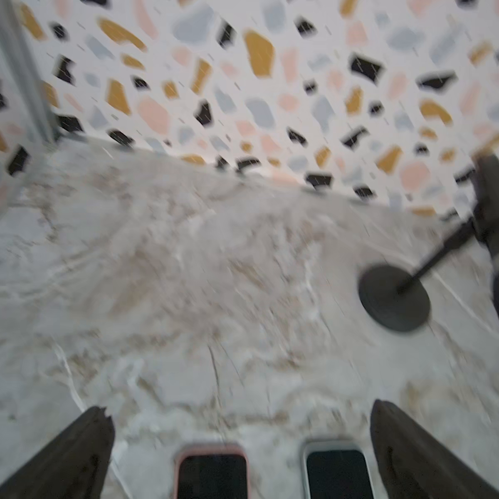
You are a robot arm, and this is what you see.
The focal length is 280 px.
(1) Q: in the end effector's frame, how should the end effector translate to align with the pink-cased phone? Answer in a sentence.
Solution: The move is 0.037 metres to the left and 0.215 metres down.
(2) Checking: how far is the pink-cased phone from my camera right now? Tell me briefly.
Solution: Close to 0.297 metres.
